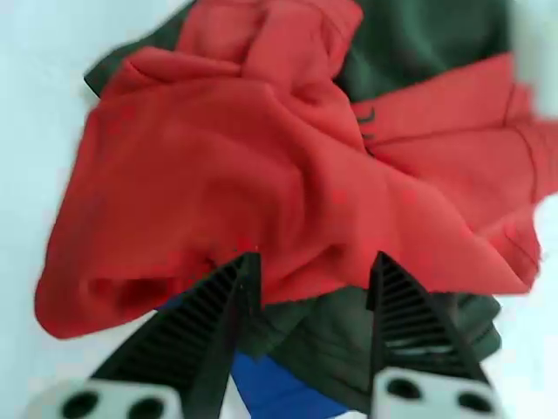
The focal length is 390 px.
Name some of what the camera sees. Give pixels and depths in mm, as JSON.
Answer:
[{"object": "white table", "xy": [34, 132], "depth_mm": 292}, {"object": "rumpled bright red cloth shirt", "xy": [261, 158], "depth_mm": 160}]

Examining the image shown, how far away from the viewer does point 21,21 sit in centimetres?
29.2

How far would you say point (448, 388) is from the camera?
74 mm

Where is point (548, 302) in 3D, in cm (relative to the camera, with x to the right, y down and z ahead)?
(15.2, 5.1, 22.1)

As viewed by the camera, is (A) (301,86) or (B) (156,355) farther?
(A) (301,86)

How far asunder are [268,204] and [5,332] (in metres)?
0.259

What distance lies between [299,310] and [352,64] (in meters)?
0.122

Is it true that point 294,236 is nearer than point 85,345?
Yes

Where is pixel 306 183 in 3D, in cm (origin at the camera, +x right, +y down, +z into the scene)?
(1.1, -1.1, 15.4)

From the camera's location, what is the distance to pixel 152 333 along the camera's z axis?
93 mm

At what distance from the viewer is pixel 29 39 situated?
29.1 cm

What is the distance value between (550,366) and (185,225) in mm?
217

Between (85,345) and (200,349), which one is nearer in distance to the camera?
(200,349)

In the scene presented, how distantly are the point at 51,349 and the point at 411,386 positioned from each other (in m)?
0.292

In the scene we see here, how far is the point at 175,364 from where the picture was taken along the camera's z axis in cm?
8.6

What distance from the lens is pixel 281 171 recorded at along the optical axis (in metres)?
0.157

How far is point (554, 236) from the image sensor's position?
219 millimetres

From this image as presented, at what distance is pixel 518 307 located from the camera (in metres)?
0.224
